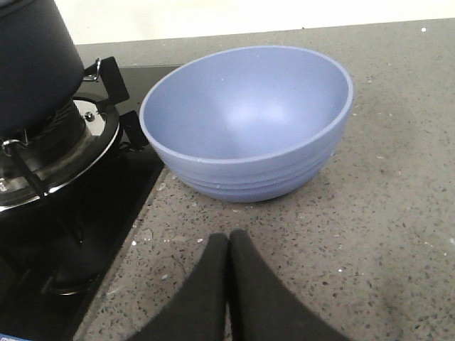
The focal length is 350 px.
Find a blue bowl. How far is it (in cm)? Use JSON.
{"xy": [245, 121], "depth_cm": 31.5}
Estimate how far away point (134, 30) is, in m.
0.56
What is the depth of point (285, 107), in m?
0.31
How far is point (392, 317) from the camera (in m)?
0.19
